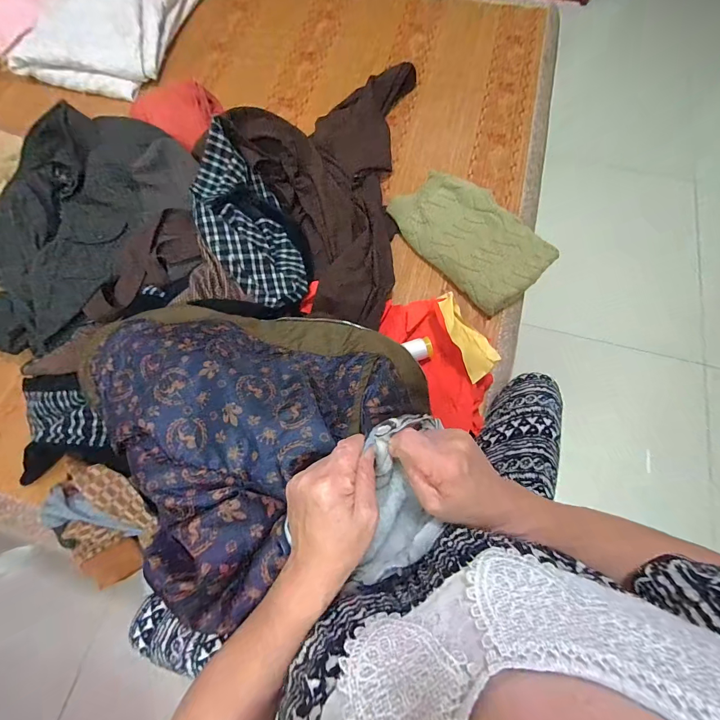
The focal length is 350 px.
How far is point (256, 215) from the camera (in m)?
0.60
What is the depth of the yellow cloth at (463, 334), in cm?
64.5
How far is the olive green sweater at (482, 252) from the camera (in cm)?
78.1
